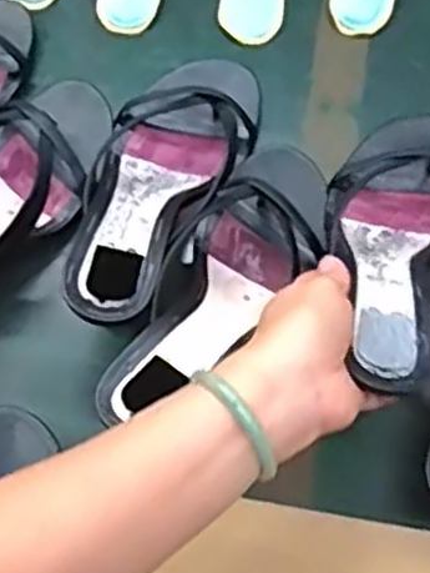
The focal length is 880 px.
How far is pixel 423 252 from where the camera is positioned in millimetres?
555

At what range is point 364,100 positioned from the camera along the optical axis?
666 millimetres

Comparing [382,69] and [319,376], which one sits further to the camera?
[382,69]

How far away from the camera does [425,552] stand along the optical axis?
46.8cm

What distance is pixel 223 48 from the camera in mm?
673

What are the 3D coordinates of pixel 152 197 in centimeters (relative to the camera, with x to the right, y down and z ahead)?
(-4.1, -5.9, 58.5)

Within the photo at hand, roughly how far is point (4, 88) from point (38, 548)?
0.398 m

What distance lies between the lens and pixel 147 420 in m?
0.395

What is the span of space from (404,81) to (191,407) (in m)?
0.381

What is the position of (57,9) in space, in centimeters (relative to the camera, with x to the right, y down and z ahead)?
(-12.4, -21.9, 70.1)

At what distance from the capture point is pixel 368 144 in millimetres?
598

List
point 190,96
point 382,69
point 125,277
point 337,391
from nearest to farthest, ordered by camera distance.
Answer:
1. point 337,391
2. point 125,277
3. point 190,96
4. point 382,69

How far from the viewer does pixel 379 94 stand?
0.668m

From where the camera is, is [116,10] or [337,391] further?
[116,10]

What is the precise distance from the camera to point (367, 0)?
689 millimetres

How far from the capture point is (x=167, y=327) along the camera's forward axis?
51.7 cm

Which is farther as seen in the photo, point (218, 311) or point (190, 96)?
point (190, 96)

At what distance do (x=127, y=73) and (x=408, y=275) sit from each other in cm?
27.4

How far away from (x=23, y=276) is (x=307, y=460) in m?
0.218

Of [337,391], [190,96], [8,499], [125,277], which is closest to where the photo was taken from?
[8,499]

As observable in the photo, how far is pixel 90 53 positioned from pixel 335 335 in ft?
1.171

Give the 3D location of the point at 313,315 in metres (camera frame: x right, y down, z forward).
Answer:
(0.047, 0.014, 0.419)

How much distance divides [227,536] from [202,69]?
13.41 inches
